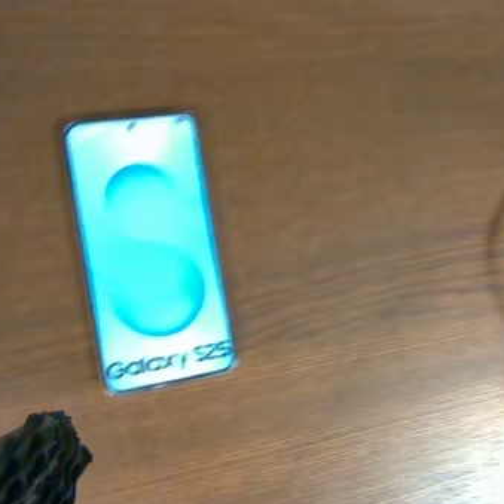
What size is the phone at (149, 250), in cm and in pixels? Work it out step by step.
Physical size ≈ 14.9 cm
Opposite edges: (128, 117), (171, 383)
Size in pixels = √((171 - 128)² + (383 - 117)²) = 269 px
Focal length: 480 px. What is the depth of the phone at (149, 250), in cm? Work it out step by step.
Depth = focal length · physical size / size in pixels = 480 · 14.9 / 269 = 26.6 cm
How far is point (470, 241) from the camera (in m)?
0.324
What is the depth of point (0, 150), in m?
0.257
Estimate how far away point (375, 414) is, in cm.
29.8
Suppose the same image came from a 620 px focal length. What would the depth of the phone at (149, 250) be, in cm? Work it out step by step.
Depth = focal length · physical size / size in pixels = 620 · 14.9 / 269 = 34.3 cm
